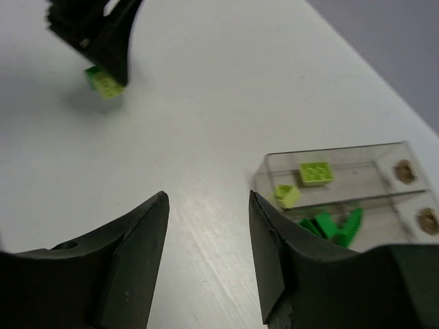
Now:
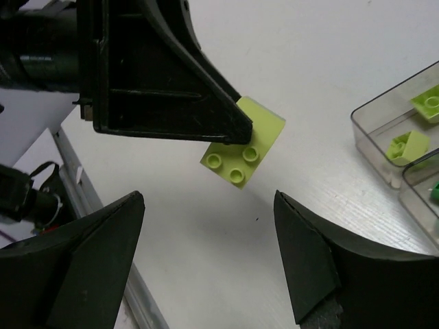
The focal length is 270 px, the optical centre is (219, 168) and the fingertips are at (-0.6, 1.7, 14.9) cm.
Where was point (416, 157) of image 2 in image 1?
[291, 206]
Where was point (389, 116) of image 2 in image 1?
[282, 167]
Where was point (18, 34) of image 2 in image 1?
out of view
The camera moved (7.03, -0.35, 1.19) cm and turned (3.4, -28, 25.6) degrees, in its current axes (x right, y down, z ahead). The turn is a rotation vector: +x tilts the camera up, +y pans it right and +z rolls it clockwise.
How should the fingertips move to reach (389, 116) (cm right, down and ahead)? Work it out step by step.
In image 1: (282, 167)
Lens distortion: small
With the camera's turn undone = (282, 167) rotated by (-3.4, 28, -25.6) degrees = (443, 115)
Shift in x = 443 - 389 = 54 px
Pixels from centre = 443 - 219 = 224 px
Depth = (focal length × move right - pixels from centre × move ahead) / shift = (270 × 7.03 - 224 × 1.19) / 54 = (1898.1 - 266.56) / 54 = 1631.54 / 54 = 30.2 cm
Right of the camera ≈ 19.2 cm
Down from the camera ≈ -5.9 cm
From the fingertips = (right, down, depth) - fingertips = (19.2, -5.9, 30.2) - (-0.6, 1.7, 14.9) = (19.8, -7.6, 15.3) cm
If I closed now, would that point be between the fingertips? no
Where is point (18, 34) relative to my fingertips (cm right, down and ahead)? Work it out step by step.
In image 1: out of view, so can't triangulate
Depth by eye ≈ 17.0 cm
Right of the camera ≈ -12.8 cm
Down from the camera ≈ -8.6 cm
From the fingertips = (right, down, depth) - fingertips = (-12.8, -8.6, 17.0) - (-0.6, 1.7, 14.9) = (-12.2, -10.3, 2.1) cm
If I closed now, would that point be between the fingertips? no
